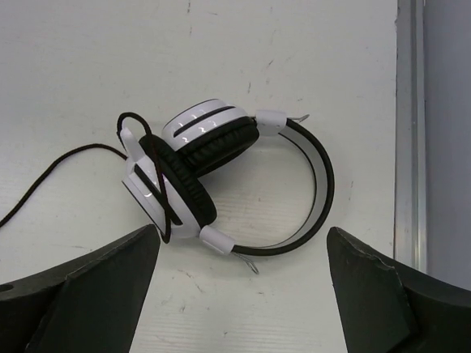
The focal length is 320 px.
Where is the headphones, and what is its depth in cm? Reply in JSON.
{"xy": [211, 133], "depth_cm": 26.9}
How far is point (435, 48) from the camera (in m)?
0.430
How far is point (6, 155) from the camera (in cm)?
34.2
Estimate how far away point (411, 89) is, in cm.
42.3
